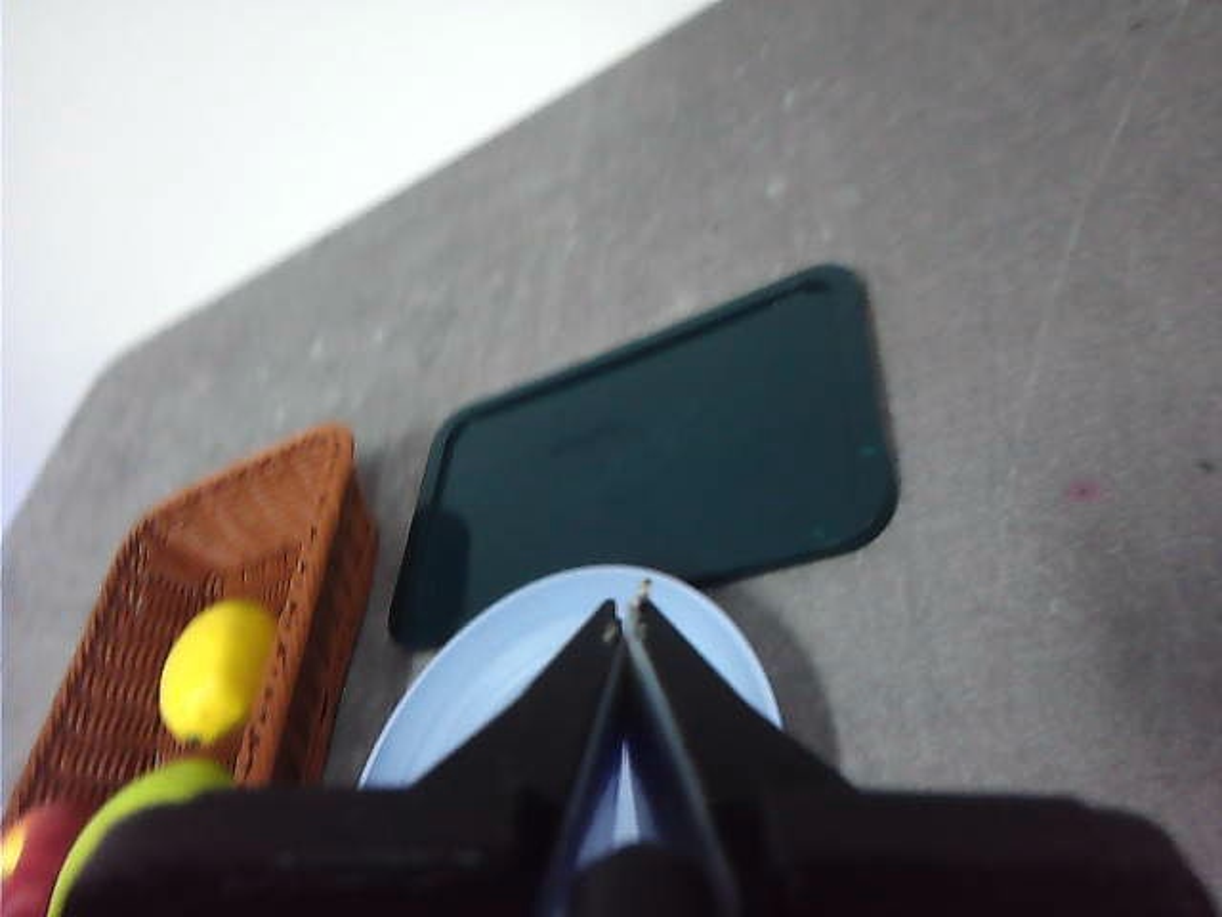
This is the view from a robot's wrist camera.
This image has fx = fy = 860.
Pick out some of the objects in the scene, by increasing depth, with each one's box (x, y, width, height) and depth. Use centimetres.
light blue plate: [359, 565, 422, 299]; 37.6 cm
red apple: [0, 802, 92, 115]; 37.8 cm
dark green tray: [390, 266, 507, 380]; 39.0 cm
yellow lemon: [158, 600, 119, 145]; 41.9 cm
brown wicker basket: [4, 426, 372, 397]; 52.7 cm

